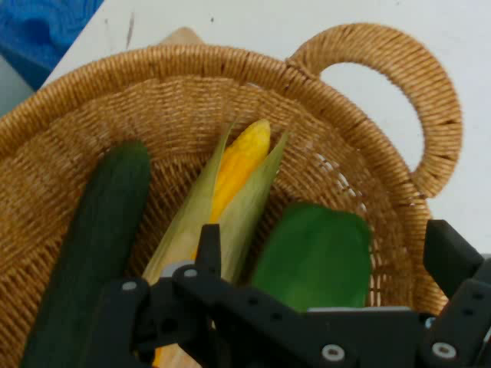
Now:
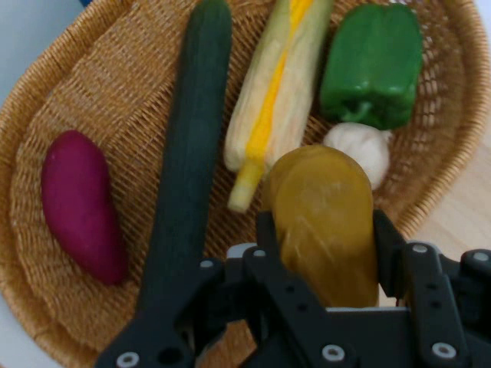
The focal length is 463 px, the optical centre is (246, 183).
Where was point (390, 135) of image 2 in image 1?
hidden
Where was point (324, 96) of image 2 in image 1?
hidden
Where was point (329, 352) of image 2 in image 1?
on the gripper
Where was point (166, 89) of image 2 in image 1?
[53, 244]
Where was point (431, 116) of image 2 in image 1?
hidden
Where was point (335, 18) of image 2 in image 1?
[279, 185]
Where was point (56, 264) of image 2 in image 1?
out of view
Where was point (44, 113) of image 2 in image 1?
out of view
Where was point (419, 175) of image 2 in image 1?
out of view
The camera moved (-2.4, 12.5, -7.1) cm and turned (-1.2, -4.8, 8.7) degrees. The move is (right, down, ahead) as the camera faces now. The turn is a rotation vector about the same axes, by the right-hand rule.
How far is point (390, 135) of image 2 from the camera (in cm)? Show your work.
In image 1: hidden, so can't triangulate
Depth by eye ≈ 35.1 cm
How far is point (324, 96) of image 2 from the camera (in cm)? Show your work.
In image 1: hidden, so can't triangulate
Depth by eye ≈ 32.3 cm
